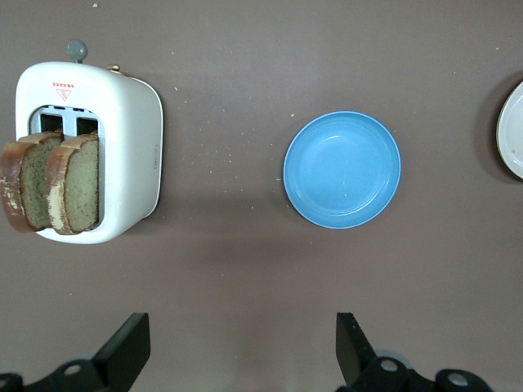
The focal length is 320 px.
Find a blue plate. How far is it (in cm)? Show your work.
Position in the image: (341, 170)
Endpoints: (341, 111), (341, 229)
Apparent size = 229 - 111 = 118 px
Actual size ≈ 19.9 cm
Distance from the camera = focal length * actual size / apparent size = 320 * 19.9 / 118 = 54.0 cm
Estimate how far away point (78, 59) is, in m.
0.374
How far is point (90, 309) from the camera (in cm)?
59.9
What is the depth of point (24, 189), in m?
0.320
